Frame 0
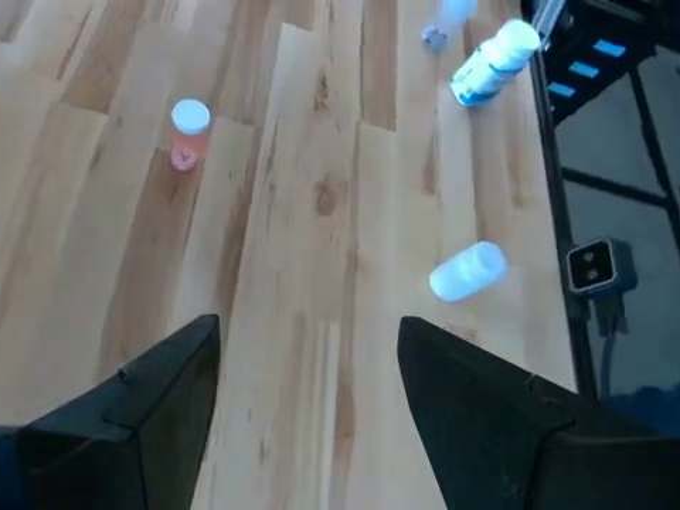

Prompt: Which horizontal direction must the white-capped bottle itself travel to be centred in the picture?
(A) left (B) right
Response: (A) left

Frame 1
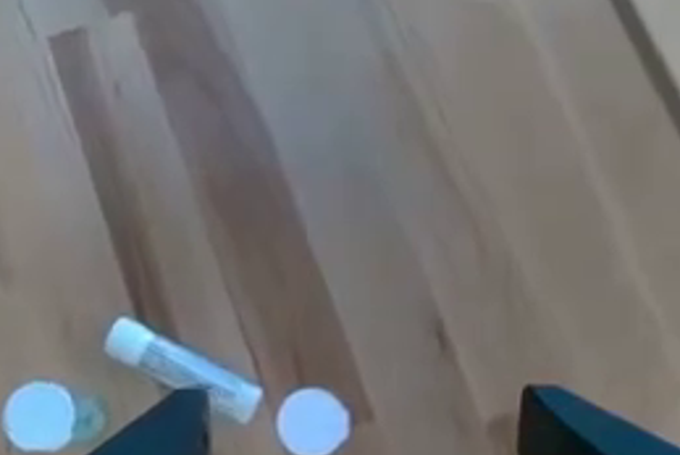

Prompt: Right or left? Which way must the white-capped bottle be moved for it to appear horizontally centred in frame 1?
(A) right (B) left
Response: (A) right

